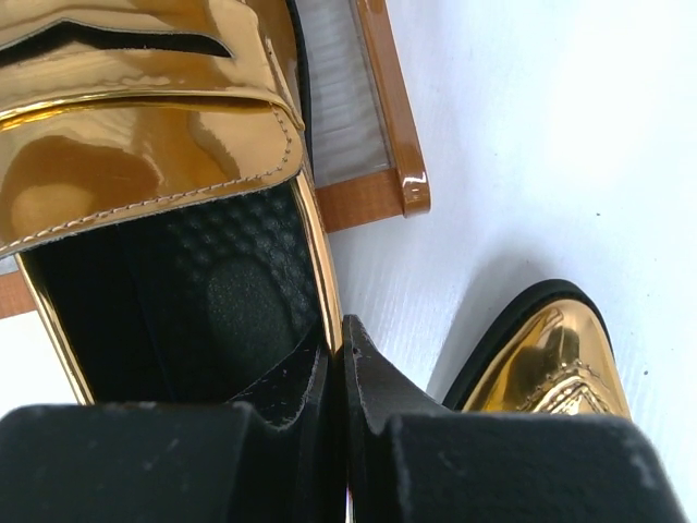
Query: Between the spot at pixel [10, 168] and the spot at pixel [305, 203], which is further from where the shot was taken?
[A] the spot at pixel [10, 168]
[B] the spot at pixel [305, 203]
Result: [B]
Query: Between the spot at pixel [205, 345] and the spot at pixel [508, 85], which is further from where the shot was taken?
[A] the spot at pixel [508, 85]
[B] the spot at pixel [205, 345]
Result: [A]
Query: Between the spot at pixel [462, 197] and the spot at pixel [73, 333], which is further from where the shot was taken?
[A] the spot at pixel [73, 333]
[B] the spot at pixel [462, 197]
Result: [B]
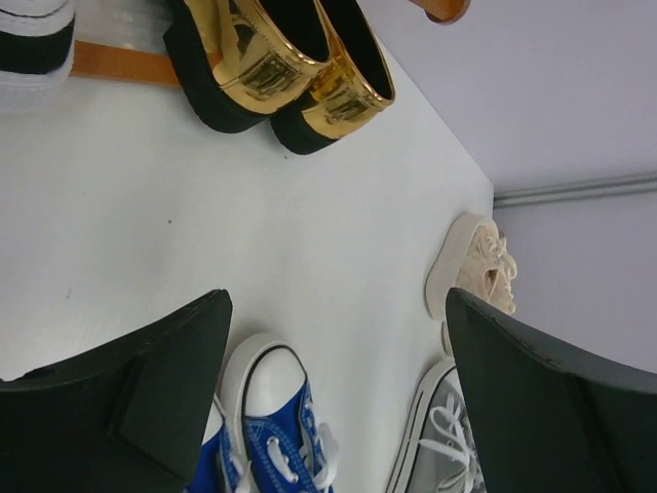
Query: Between the spot at pixel [304, 227] and the spot at pixel [167, 247], which is further from where the shot was taken?
[A] the spot at pixel [304, 227]
[B] the spot at pixel [167, 247]
Result: [A]
Query: Between the spot at pixel [464, 318] and the spot at pixel [265, 438], which is further from where the shot was taken?
[A] the spot at pixel [265, 438]
[B] the spot at pixel [464, 318]
Result: [A]
Query: Between the spot at pixel [137, 411] and the spot at pixel [532, 262], which is further from where the shot was taken?
[A] the spot at pixel [137, 411]
[B] the spot at pixel [532, 262]
Result: [B]
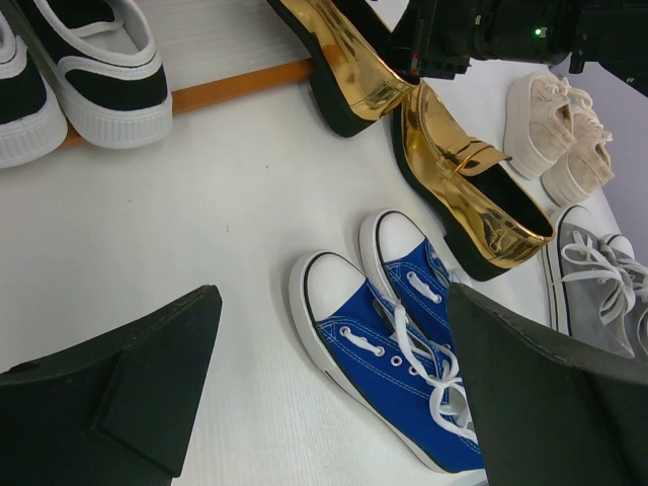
Query: Between the spot at pixel [571, 185] and the spot at pixel [137, 113], which is further from where the shot was taken?
[A] the spot at pixel [571, 185]
[B] the spot at pixel [137, 113]
Result: [A]
Query: Between the spot at pixel [431, 170] and the spot at pixel [522, 469], which is further from where the shot was taken?
[A] the spot at pixel [431, 170]
[B] the spot at pixel [522, 469]
Result: [A]
Query: Between the spot at pixel [436, 53] and the spot at pixel [135, 348], which is further from where the shot was taken?
[A] the spot at pixel [436, 53]
[B] the spot at pixel [135, 348]
Result: [A]
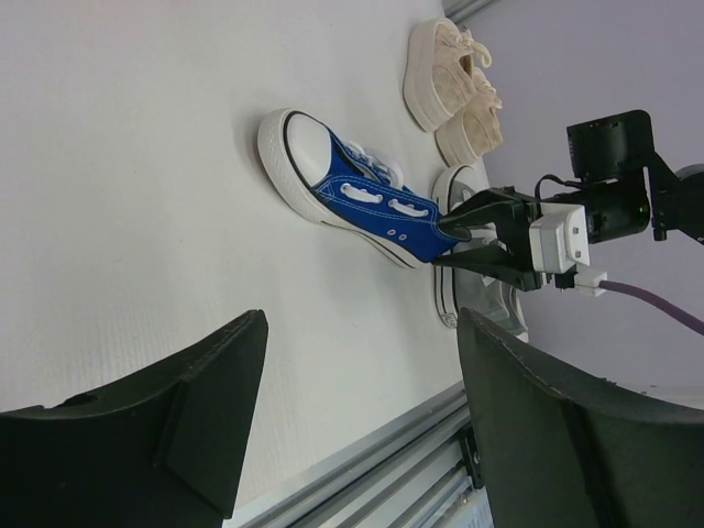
Query: Between the spot at pixel [110, 129] and the spot at pixel [33, 404], which is further from where the shot was taken?
[A] the spot at pixel [33, 404]
[B] the spot at pixel [110, 129]
Result: [B]
Query: Between the spot at pixel [97, 56] and the spot at pixel [325, 421], which is further from where the shot was taken?
[A] the spot at pixel [97, 56]
[B] the spot at pixel [325, 421]
Result: [B]
Query: Between the spot at pixel [418, 85] and the spot at pixel [230, 216], which is further from where the shot was taken?
[A] the spot at pixel [418, 85]
[B] the spot at pixel [230, 216]
Result: [A]
